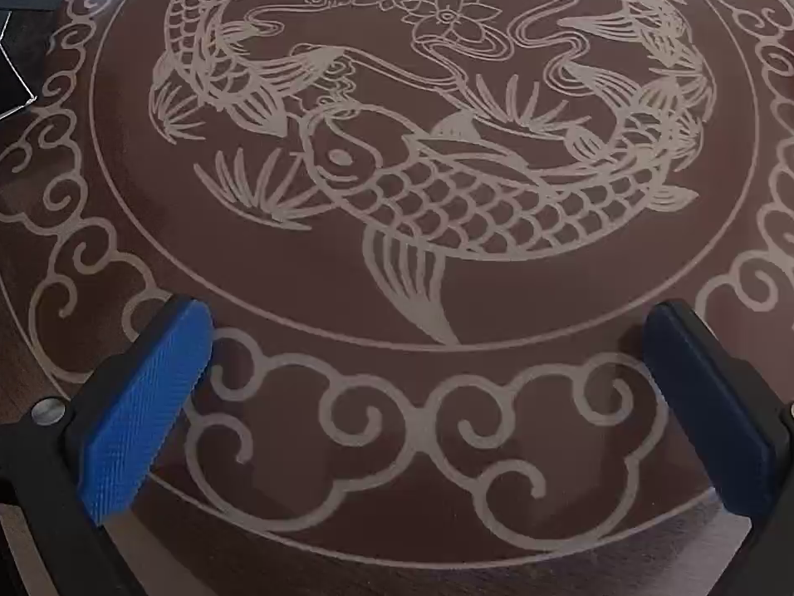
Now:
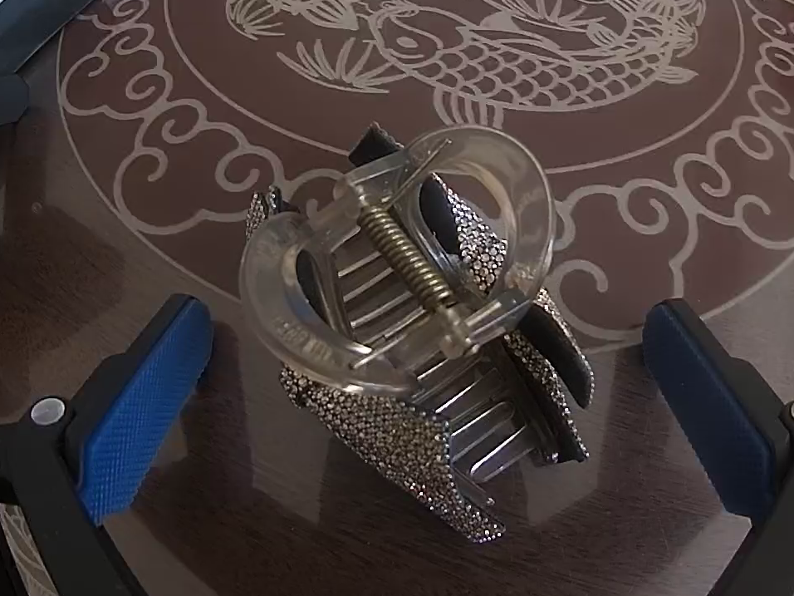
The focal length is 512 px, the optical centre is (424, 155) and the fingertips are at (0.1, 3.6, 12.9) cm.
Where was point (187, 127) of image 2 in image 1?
[97, 255]
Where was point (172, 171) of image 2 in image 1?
[80, 309]
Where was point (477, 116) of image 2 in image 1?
[412, 269]
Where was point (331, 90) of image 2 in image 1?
[247, 222]
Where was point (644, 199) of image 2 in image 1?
[606, 380]
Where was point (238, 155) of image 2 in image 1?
[145, 298]
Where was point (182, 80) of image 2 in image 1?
[96, 191]
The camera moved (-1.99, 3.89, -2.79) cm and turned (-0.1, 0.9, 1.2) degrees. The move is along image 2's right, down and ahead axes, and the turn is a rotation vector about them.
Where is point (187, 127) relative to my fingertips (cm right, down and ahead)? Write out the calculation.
Match in image 1: (97, 255)
Lens distortion: too large to triangulate
Estimated depth ≈ 14.8 cm
Right of the camera ≈ -7.4 cm
Down from the camera ≈ -0.9 cm
From the fingertips = (right, down, depth) - fingertips = (-7.4, -0.9, 14.8) - (0.1, 3.6, 12.9) = (-7.5, -4.5, 1.9) cm
Between the fingers? no
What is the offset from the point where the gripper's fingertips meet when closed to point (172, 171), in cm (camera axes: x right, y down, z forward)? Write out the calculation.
Match in image 1: (80, 309)
Lens distortion: too large to triangulate
Estimated depth ≈ 13.9 cm
Right of the camera ≈ -7.5 cm
Down from the camera ≈ 0.5 cm
From the fingertips = (right, down, depth) - fingertips = (-7.5, 0.5, 13.9) - (0.1, 3.6, 12.9) = (-7.6, -3.1, 1.0) cm
Between the fingers? no
